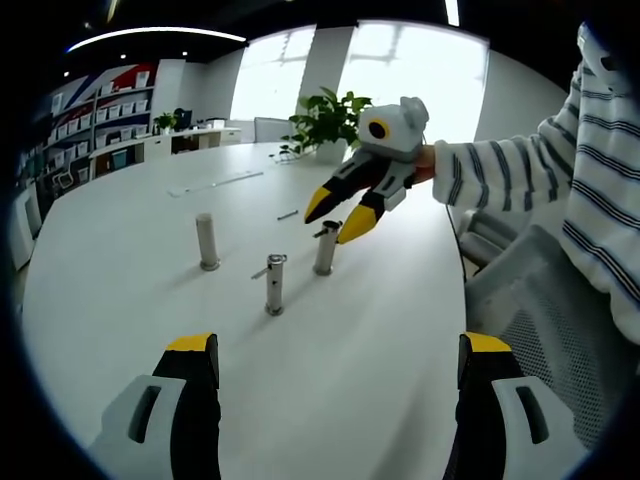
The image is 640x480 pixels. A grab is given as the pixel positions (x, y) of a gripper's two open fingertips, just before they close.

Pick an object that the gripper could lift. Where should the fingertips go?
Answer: [[189, 243], [223, 239]]

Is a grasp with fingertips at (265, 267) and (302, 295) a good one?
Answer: Yes

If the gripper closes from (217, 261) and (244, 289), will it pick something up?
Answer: No

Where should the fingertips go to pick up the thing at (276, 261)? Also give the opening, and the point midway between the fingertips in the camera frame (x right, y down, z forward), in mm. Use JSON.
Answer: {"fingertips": [[258, 267], [288, 309]], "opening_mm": 59, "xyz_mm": [-55, 37, 179]}

